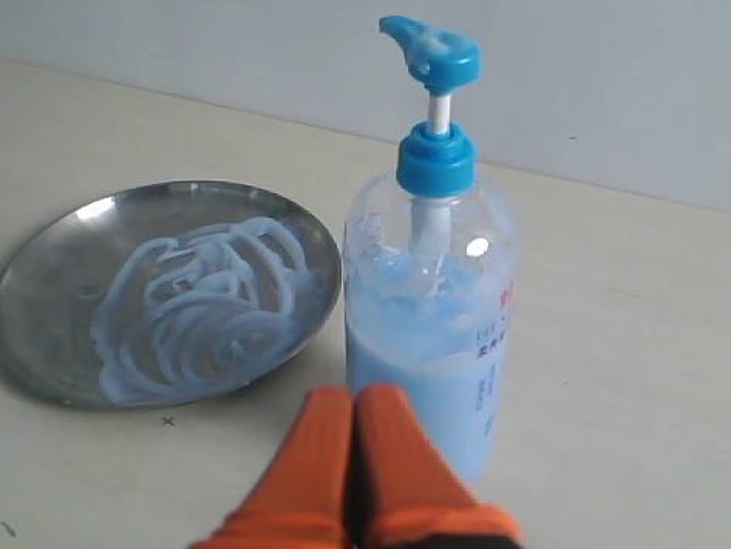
- the spot at (646, 446) observed depth (millimetres): 476
- greater camera distance (the spot at (314, 362), the spot at (308, 121)): spot at (308, 121)
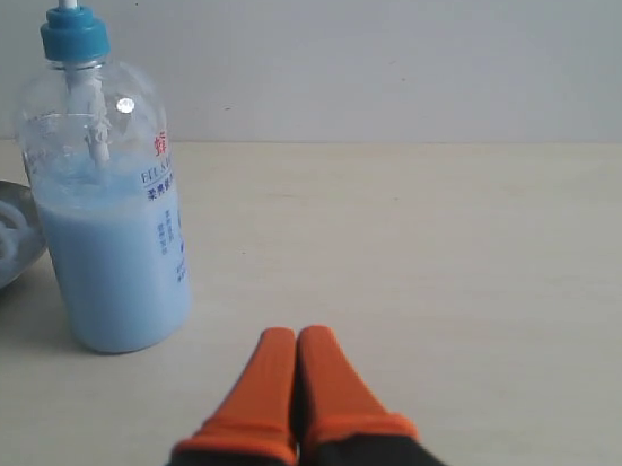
- the spot at (178, 114) observed depth (millimetres): 671
- greater camera distance (the spot at (534, 173), the spot at (193, 260)): spot at (534, 173)
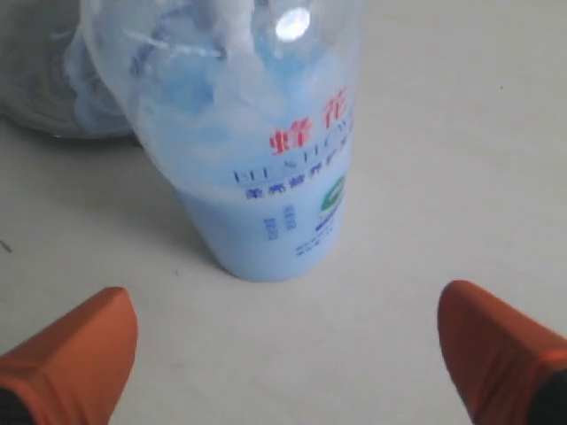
- the spot at (543, 301) observed depth (millimetres): 237
- greater camera distance (the spot at (41, 65), the spot at (547, 227)): spot at (41, 65)
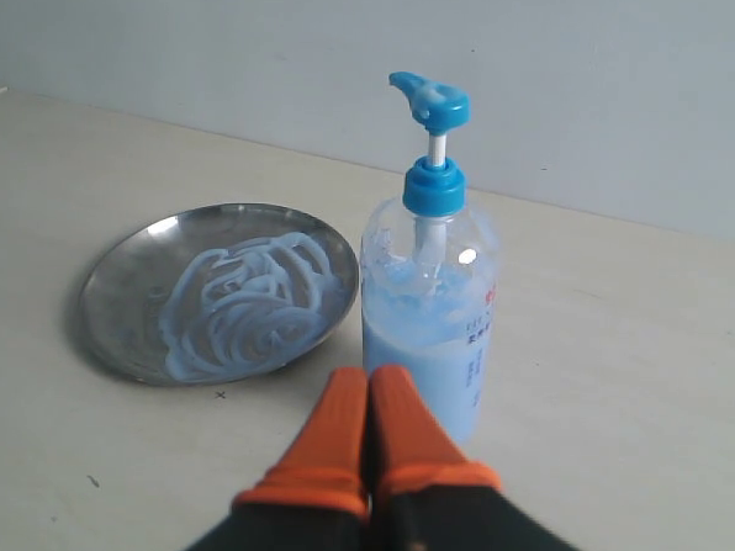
- the spot at (681, 229) observed depth (millimetres): 643
- greater camera distance (the spot at (437, 14), the spot at (94, 513)): spot at (437, 14)
